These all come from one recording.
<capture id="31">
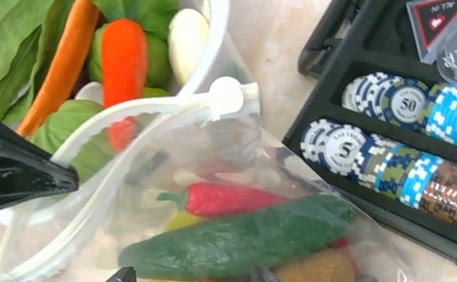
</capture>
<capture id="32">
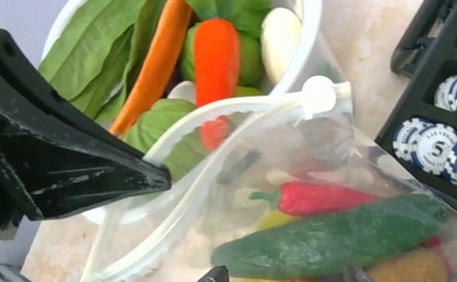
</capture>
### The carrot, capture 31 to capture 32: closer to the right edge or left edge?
right edge

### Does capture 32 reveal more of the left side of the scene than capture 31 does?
yes

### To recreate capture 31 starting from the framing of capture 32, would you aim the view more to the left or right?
right

